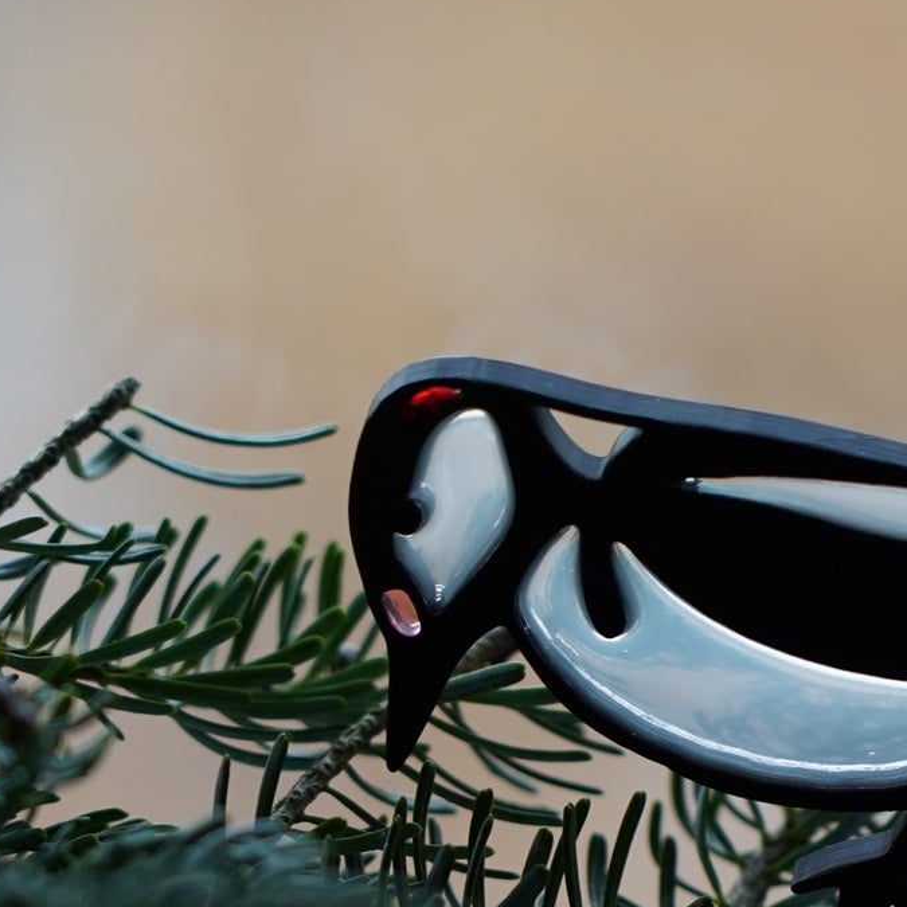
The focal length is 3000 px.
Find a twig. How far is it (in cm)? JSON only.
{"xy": [371, 728], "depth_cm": 25.2}
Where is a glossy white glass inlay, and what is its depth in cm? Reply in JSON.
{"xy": [755, 688], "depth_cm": 24.7}
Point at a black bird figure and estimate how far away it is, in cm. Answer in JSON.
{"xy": [831, 609], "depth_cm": 24.0}
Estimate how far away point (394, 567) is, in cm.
24.2
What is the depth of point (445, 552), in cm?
24.3
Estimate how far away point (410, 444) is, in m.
0.236
